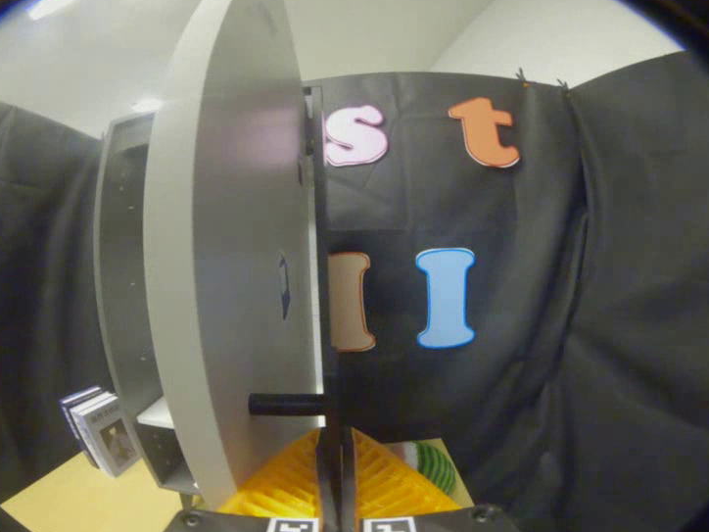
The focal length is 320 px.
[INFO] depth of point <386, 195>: 87.9 cm
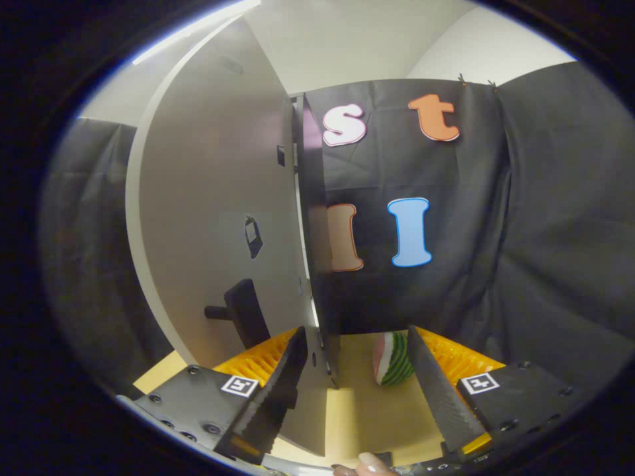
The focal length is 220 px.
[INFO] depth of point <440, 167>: 70.7 cm
